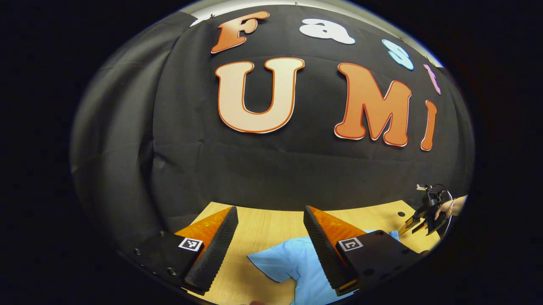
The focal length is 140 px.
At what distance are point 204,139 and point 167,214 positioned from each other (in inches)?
17.45

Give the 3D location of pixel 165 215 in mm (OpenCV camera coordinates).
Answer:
(-489, 315, 424)

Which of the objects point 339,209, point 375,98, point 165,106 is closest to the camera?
point 375,98

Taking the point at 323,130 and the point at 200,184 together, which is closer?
the point at 323,130

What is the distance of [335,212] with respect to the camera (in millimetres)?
525

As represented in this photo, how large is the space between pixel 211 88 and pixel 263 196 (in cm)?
57.1

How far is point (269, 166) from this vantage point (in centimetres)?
50.7

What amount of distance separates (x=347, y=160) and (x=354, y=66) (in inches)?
16.01

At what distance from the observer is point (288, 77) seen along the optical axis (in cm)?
39.7

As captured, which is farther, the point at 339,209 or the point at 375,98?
the point at 339,209

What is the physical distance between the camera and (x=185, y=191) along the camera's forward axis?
507 mm

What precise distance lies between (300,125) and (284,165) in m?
0.177

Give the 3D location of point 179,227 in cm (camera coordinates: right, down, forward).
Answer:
(-45.3, 40.5, 46.2)

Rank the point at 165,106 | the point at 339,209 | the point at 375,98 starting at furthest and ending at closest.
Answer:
the point at 339,209 → the point at 165,106 → the point at 375,98

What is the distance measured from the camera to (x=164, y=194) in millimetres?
435

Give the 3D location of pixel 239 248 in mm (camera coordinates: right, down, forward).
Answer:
(-109, 355, 345)

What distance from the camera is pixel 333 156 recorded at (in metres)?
0.450

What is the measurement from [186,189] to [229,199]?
0.680 feet

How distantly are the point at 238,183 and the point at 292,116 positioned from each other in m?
0.369

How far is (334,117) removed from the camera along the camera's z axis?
40.6 centimetres

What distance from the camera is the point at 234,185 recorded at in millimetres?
553

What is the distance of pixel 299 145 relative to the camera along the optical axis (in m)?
0.463

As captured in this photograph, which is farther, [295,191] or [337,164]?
[295,191]
